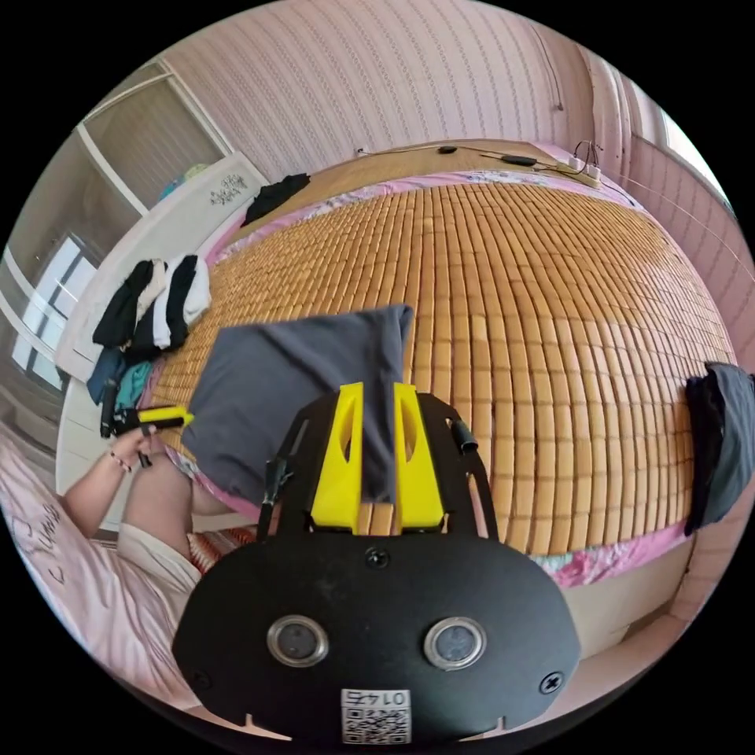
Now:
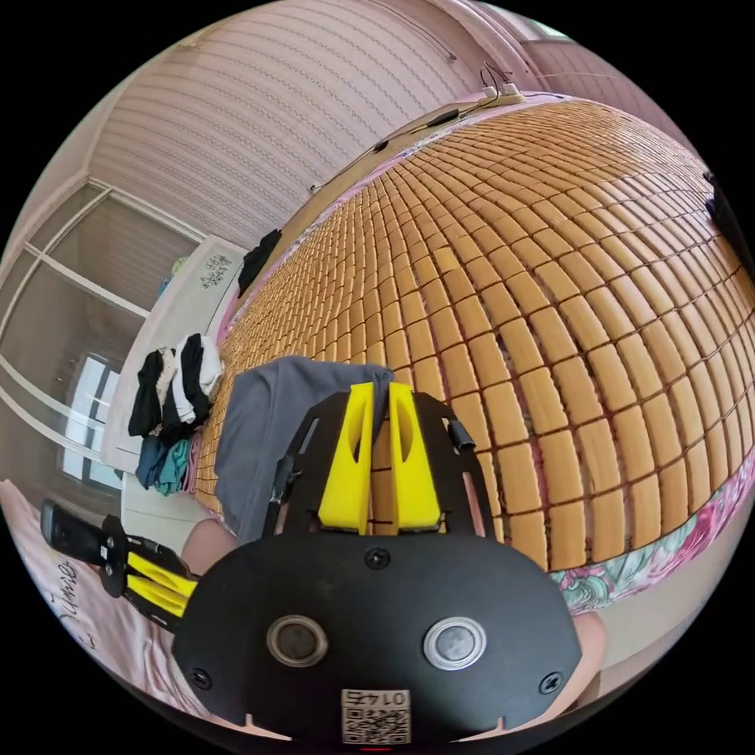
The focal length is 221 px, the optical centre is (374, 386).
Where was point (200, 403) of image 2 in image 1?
[178, 331]
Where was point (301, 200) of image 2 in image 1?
[343, 156]
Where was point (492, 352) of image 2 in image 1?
[485, 416]
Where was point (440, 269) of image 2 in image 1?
[472, 335]
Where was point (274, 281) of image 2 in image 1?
[294, 234]
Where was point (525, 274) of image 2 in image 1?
[526, 373]
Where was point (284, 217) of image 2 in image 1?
[318, 164]
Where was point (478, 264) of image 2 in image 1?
[499, 347]
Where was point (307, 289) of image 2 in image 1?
[336, 268]
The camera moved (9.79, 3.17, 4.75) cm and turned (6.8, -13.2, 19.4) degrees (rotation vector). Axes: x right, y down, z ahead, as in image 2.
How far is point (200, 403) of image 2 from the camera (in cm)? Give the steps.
Match in image 1: (178, 331)
Lens distortion: too large to triangulate
Depth by eye ≈ 64.8 cm
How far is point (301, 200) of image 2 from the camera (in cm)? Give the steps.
Match in image 1: (343, 156)
Lens distortion: too large to triangulate
Depth by eye ≈ 137.3 cm
